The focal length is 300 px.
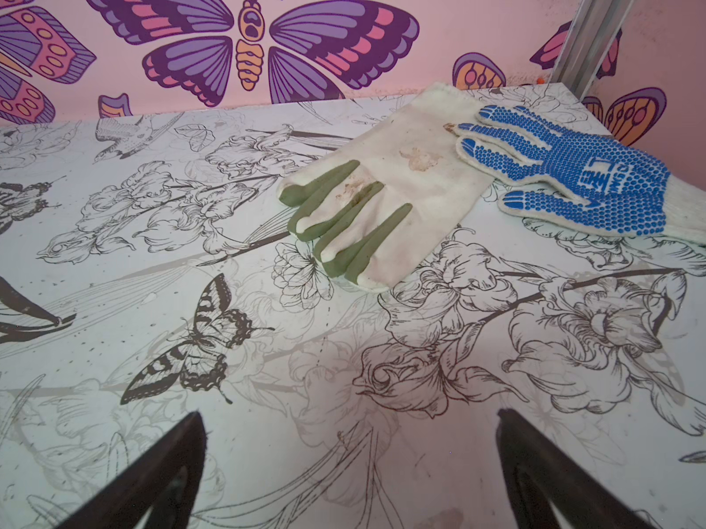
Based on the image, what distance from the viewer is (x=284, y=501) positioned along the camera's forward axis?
5.69 inches

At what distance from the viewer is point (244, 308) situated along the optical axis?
20.6cm

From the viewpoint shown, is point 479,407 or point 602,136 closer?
point 479,407

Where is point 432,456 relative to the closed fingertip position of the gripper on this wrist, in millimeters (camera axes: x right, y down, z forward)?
(40, 41, 56)

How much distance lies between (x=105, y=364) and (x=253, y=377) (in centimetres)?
9.8

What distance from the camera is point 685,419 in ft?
0.509

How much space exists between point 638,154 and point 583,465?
25.5 centimetres

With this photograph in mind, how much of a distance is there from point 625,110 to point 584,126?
0.073 meters

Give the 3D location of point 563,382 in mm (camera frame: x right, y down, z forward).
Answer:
(117, 61, 168)

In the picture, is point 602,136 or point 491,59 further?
point 491,59

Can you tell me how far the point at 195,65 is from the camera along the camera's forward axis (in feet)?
1.213

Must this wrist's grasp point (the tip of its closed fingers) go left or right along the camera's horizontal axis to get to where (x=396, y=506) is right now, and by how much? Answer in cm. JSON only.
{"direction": "right", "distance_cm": 2.1}

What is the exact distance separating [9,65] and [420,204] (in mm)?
530

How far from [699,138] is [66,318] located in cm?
52.4

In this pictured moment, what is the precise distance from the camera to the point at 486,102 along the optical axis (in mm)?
344

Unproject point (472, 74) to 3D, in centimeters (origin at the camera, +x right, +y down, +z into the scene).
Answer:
(15.6, -23.2, 38.8)

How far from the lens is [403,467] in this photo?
15.0cm

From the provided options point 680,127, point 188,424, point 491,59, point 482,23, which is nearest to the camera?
point 188,424

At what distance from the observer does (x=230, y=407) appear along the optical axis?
17.0 centimetres

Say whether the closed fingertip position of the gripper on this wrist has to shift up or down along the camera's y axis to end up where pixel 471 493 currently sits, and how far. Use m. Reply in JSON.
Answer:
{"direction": "down", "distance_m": 0.052}

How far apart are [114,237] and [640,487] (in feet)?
1.225

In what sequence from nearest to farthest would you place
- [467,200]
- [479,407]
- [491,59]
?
[479,407] → [467,200] → [491,59]

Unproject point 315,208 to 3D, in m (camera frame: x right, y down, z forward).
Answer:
(-0.031, -0.043, 0.245)

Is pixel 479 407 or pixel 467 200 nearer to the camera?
pixel 479 407

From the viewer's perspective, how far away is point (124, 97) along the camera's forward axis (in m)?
0.394

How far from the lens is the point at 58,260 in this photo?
24.1cm

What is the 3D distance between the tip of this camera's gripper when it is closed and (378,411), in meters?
0.075
